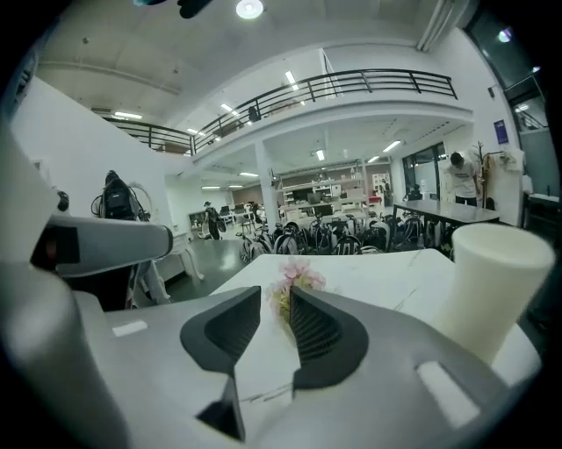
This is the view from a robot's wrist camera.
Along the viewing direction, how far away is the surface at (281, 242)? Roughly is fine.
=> I'd say 190cm.
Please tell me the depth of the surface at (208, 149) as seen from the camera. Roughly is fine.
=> Roughly 315cm from the viewpoint.
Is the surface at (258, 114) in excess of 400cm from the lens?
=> No
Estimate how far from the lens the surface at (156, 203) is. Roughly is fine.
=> Maybe 153cm.
